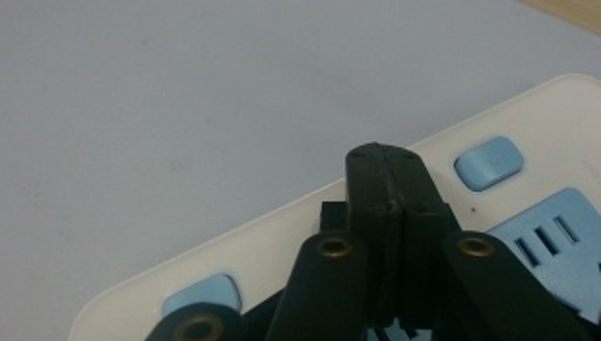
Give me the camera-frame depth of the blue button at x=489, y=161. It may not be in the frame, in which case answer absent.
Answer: Approximately 11.1cm.
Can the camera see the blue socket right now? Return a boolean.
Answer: True
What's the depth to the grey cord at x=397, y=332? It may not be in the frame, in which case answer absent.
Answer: absent
